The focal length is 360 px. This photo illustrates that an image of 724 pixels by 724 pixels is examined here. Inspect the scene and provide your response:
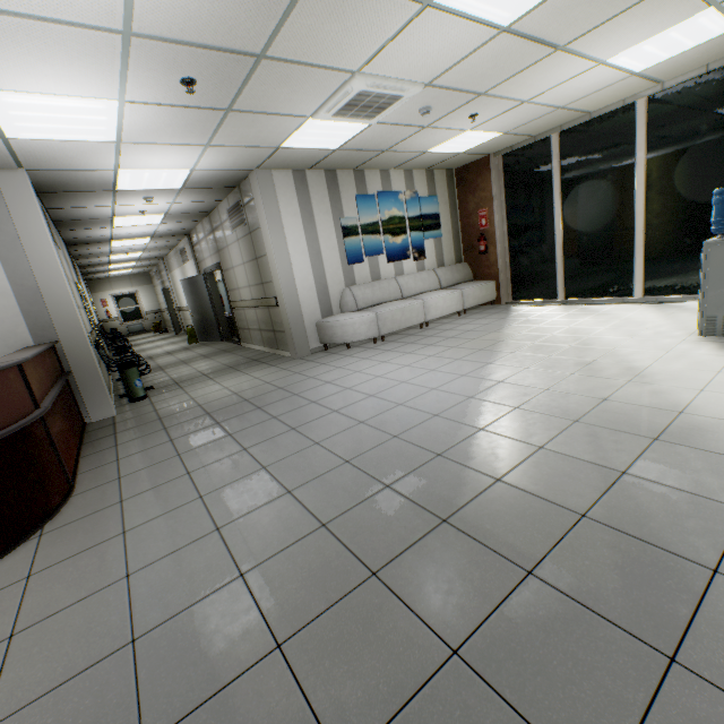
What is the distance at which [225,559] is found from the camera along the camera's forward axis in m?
2.03

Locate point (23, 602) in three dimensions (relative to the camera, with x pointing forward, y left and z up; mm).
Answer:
(1981, 1855, -1316)

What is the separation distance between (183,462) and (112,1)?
3363 millimetres

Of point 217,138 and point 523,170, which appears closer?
point 217,138

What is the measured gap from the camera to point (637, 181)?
240 inches

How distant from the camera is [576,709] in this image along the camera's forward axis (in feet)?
3.69

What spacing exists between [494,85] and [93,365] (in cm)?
645

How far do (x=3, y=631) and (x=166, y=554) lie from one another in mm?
745

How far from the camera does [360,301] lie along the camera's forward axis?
7.22 meters

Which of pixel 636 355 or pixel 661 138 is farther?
pixel 661 138

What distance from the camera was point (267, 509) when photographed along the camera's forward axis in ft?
7.89

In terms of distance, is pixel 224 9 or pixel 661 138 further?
pixel 661 138

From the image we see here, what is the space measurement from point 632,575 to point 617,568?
56 mm

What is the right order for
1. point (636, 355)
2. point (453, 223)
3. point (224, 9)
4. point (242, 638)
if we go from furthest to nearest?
point (453, 223), point (636, 355), point (224, 9), point (242, 638)

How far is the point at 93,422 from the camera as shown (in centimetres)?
511

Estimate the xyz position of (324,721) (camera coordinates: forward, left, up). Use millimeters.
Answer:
(1211, 127, -1201)

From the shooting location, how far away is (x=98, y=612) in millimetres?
1821

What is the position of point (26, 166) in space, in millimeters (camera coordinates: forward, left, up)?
(4375, 4054, 2358)

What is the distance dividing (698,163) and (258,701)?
812cm

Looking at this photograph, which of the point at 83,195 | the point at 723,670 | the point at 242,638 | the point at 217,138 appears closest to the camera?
the point at 723,670

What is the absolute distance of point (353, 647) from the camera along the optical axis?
1430 millimetres

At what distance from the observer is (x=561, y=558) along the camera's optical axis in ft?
5.43

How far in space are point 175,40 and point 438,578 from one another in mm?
3992
